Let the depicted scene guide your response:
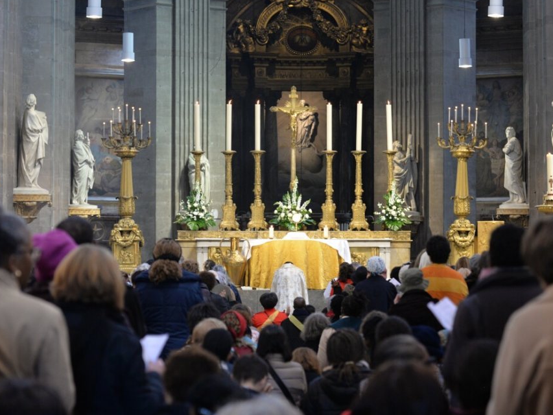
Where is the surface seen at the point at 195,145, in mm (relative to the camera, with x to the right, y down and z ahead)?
(-1607, -1228, 23546)

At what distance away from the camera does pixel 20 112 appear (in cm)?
1953

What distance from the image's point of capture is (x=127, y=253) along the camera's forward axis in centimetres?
2172

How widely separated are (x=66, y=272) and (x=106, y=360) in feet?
1.28

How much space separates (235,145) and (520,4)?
844 cm

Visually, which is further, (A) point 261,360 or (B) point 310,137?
(B) point 310,137

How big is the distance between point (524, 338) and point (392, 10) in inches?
945

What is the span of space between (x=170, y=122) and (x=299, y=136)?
5.68m

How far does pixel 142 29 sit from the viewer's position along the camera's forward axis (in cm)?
2651

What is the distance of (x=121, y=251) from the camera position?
21.7 meters

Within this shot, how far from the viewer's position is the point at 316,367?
7.44 m

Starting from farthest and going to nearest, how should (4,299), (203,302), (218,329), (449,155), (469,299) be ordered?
(449,155) → (203,302) → (218,329) → (469,299) → (4,299)

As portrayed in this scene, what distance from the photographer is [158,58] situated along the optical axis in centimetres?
2625

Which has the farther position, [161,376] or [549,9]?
[549,9]

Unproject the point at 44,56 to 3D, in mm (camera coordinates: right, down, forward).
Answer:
(-4285, -2782, 21963)

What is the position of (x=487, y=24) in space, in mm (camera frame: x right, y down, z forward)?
(5487, -4754, 30781)

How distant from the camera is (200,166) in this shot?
2459 centimetres

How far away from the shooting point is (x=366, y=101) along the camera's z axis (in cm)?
3084

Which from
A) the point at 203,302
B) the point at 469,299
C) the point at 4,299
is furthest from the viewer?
the point at 203,302

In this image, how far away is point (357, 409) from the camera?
12.1ft

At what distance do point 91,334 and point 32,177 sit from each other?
15.1 meters

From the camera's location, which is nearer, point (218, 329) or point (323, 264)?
point (218, 329)

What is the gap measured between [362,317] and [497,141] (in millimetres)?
23387
